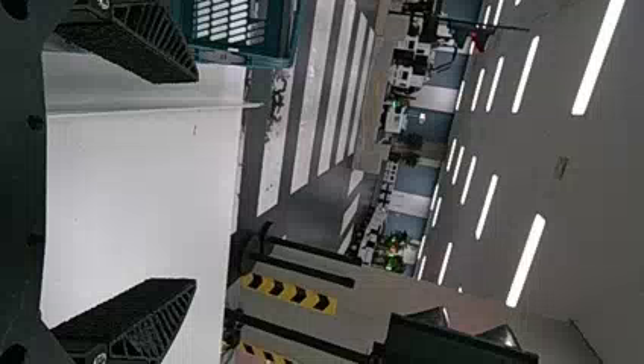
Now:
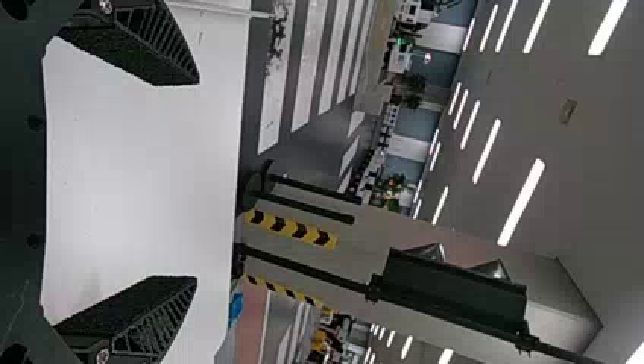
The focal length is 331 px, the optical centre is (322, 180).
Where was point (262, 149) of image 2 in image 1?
[261, 211]
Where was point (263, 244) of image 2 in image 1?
[261, 311]
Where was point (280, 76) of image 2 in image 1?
[279, 141]
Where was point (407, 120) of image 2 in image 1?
[407, 177]
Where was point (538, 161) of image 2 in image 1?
[538, 217]
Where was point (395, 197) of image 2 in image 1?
[398, 255]
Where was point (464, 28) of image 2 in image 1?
[454, 89]
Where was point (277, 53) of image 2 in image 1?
[276, 120]
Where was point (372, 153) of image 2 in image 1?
[373, 211]
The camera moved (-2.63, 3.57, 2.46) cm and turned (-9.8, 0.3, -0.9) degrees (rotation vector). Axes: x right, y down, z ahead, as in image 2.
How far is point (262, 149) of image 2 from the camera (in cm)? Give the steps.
In image 1: (261, 211)
Lens distortion: small
With the camera's turn undone = (261, 211) rotated by (9.8, -0.3, 0.9) degrees = (259, 153)
Parallax in y = 153 - 149 = 4 px, too small to triangulate
Estimated depth ~ 276.2 cm
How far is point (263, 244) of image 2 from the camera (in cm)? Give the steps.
In image 1: (261, 311)
Lens distortion: small
With the camera's turn undone = (261, 311) rotated by (9.8, -0.3, 0.9) degrees = (261, 248)
Parallax in y = 248 - 244 = 4 px, too small to triangulate
Estimated depth ~ 286.7 cm
